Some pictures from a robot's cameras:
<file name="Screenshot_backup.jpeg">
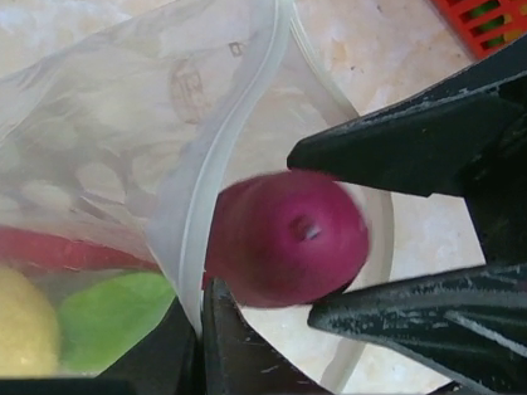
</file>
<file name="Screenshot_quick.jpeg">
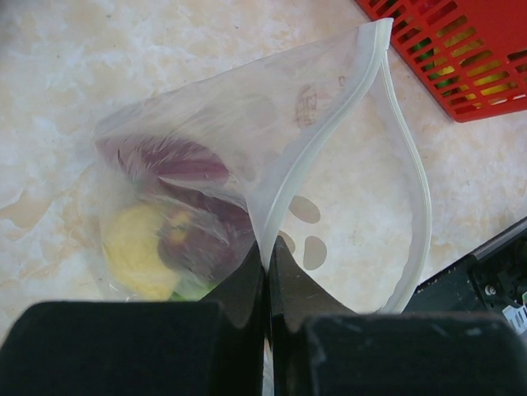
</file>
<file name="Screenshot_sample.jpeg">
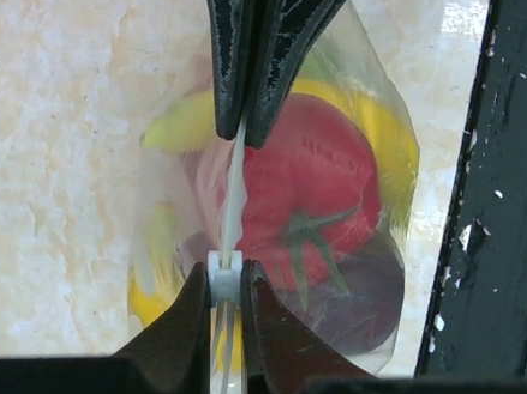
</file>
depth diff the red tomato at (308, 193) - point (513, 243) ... -144 millimeters
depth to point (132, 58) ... 389 millimeters
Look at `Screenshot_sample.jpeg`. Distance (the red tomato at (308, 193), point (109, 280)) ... 246 millimeters
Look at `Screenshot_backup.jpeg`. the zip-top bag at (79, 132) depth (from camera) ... 320 millimeters
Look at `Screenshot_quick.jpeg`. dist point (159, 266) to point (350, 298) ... 217 millimeters
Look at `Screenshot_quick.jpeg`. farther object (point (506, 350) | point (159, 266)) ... point (159, 266)
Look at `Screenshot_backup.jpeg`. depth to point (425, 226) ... 452 millimeters
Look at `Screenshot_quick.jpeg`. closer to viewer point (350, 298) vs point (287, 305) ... point (287, 305)
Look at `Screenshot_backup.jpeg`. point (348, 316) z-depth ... 153 millimeters
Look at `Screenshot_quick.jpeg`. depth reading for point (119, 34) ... 352 millimeters
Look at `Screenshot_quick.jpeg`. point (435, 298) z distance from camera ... 438 millimeters
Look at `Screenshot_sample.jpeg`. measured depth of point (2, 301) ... 415 millimeters
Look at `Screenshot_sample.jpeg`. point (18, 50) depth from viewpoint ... 404 millimeters
